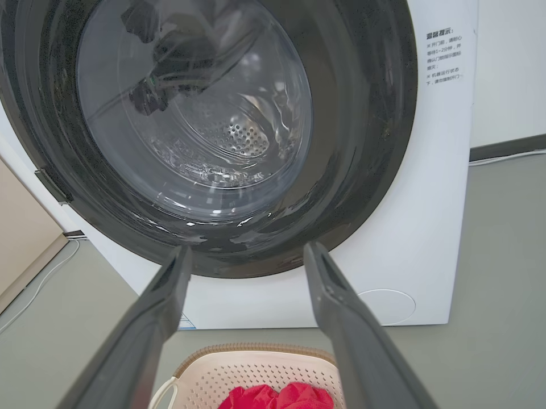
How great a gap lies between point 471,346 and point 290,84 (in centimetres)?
50.8

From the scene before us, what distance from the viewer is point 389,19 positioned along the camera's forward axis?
25.9 centimetres

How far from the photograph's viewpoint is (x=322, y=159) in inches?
13.87

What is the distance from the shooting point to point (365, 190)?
0.355 metres

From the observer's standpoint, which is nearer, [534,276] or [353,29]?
[353,29]

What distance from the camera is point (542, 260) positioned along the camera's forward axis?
0.567 meters

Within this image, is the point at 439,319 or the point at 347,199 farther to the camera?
the point at 439,319

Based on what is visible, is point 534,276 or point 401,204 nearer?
point 401,204

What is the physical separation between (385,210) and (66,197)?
478mm

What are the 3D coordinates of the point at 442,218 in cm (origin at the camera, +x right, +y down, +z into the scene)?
(22.2, 1.9, 38.9)

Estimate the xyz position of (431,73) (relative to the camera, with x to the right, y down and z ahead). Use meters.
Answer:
(0.157, -0.129, 0.300)

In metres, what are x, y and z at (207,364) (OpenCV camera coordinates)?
(-0.109, 0.268, 0.437)

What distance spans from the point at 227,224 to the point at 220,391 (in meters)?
0.299

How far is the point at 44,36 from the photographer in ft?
0.995

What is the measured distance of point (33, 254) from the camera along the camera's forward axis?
1230mm

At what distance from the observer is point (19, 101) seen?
0.339 meters

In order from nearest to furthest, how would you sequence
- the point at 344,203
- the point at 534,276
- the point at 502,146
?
the point at 344,203, the point at 534,276, the point at 502,146

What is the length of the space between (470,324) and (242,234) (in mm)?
438

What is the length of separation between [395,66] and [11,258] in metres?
1.618

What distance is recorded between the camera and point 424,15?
0.275 meters

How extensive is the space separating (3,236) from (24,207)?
0.557 ft

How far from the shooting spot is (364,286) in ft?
1.568

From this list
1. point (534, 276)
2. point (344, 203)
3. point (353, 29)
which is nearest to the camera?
point (353, 29)
